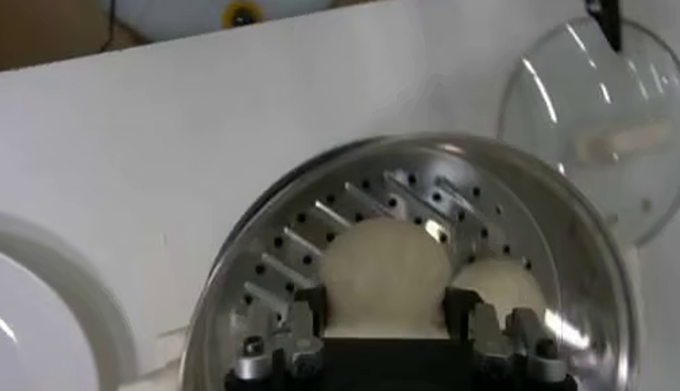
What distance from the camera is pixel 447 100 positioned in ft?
1.61

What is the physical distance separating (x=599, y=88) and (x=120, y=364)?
24.05 inches

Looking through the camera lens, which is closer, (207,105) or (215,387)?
(215,387)

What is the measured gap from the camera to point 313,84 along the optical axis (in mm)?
462

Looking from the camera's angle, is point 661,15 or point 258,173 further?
point 661,15

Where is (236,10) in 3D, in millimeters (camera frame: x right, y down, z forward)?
(-208, -376, 916)

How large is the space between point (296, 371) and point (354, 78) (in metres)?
0.37

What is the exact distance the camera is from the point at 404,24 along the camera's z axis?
47.8 cm

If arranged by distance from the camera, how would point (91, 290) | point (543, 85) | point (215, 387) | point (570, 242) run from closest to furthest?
point (215, 387) → point (570, 242) → point (91, 290) → point (543, 85)

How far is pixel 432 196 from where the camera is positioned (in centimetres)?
33.1

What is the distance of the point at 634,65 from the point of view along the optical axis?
1.749 feet

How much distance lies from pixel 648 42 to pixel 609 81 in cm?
7.6

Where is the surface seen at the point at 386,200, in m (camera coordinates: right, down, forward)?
(0.034, 0.003, 0.325)

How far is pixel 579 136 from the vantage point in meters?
0.52

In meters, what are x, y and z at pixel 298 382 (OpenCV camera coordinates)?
(-0.013, 0.059, 0.142)

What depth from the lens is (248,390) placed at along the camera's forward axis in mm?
139

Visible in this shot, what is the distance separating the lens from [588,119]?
52.4 centimetres

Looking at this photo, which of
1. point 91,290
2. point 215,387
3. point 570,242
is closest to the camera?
point 215,387

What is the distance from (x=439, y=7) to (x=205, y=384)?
1.406 ft

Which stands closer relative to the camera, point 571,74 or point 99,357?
point 99,357

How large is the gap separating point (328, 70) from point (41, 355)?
37.9 centimetres

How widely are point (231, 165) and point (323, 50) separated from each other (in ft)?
0.49

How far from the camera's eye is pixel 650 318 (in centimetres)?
56.1
